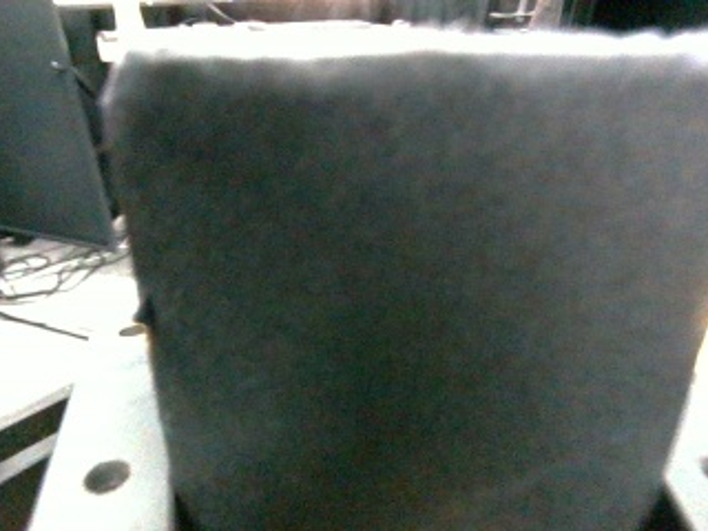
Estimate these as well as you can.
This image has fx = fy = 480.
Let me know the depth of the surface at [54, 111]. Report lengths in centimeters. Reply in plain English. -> The surface at [54, 111] lies at roughly 127 centimeters from the camera.
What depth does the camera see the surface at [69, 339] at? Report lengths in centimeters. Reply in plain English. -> The camera sees the surface at [69, 339] at a depth of 118 centimeters.
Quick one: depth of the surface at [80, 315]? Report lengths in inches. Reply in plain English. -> Measured from the camera, the surface at [80, 315] is 50 inches away.
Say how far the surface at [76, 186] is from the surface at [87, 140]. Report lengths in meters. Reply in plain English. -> Straight-line distance, the surface at [76, 186] to the surface at [87, 140]: 0.16 meters.
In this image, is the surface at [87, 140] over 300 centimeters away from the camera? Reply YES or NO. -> NO
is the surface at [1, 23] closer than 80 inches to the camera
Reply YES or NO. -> YES
